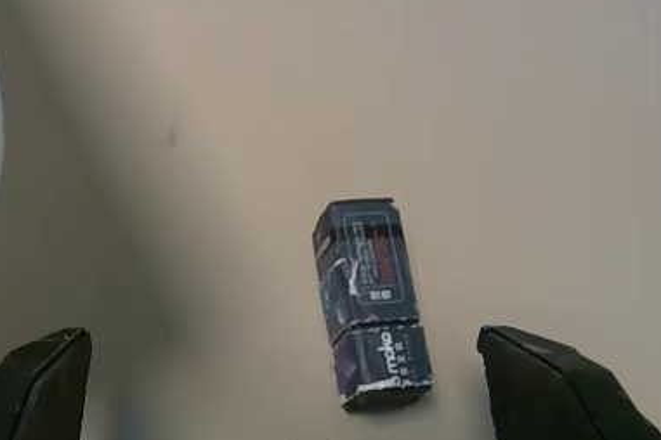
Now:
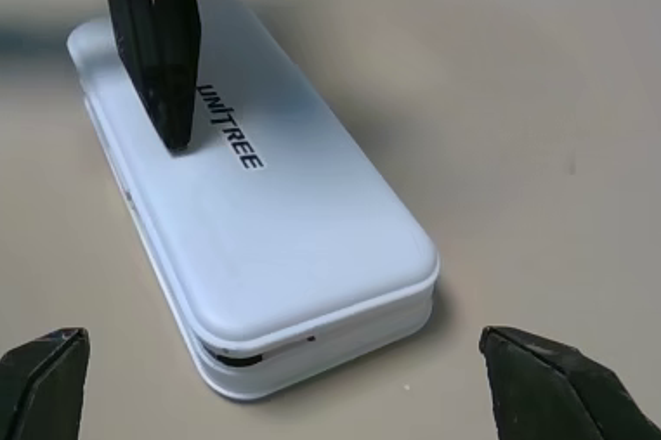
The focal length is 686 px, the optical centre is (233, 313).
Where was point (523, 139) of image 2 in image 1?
[85, 66]
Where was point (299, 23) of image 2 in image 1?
out of view
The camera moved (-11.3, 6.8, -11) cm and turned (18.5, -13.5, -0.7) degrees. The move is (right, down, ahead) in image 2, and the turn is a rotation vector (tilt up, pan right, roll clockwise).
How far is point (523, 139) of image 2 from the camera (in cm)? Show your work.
Match in image 1: (85, 66)
Lens distortion: small
With the camera's turn undone = (85, 66) rotated by (-18.5, 13.5, 0.7) degrees = (255, 300)
Parallax in x = 255 - 523 = -268 px
Pixels from centre = 255 - 233 = 22 px
Depth = (focal length * move right - pixels from centre * move ahead) / parallax = (686 * (-11.3) - 22 * (-11)) / (-268) = (-7751.8 - (-242)) / (-268) = -7509.8 / (-268) = 28.0 cm
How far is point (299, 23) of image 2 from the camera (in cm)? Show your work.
Match in image 1: out of view, so can't triangulate
Depth ≈ 34.3 cm
